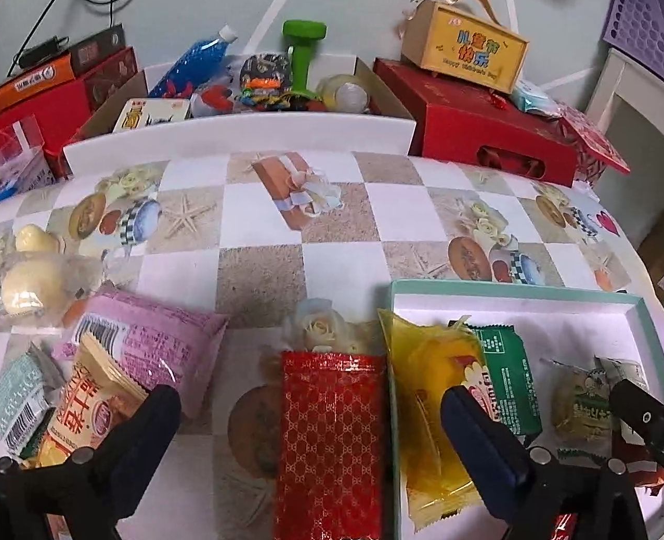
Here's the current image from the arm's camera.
Is the green pack at (508, 383) further away from the camera than the orange pack at (87, 409)?
Answer: Yep
Depth reading at the teal-edged tray at (518, 288)? Tell me briefly.
Answer: 20.2cm from the camera.
Depth estimate for the spot at (370, 533), please. Answer in a sentence.
Answer: I'd estimate 11.4cm.
Check whether the distance from the camera to the pink pack at (154, 342) is below 10cm.
Answer: Nope
Could you estimate how far the checked tablecloth at (258, 274) is from the camera? Tell me briefly.
Answer: Roughly 21.6cm from the viewpoint.
From this vantage point, how far off is the red foil pack at (331, 461)? Answer in a sentence.
Answer: I'd estimate 13.8cm.
At what distance from the camera does the spot at (205, 473) appear? Answer in a sentence.
Answer: It's roughly 13.2cm from the lens.
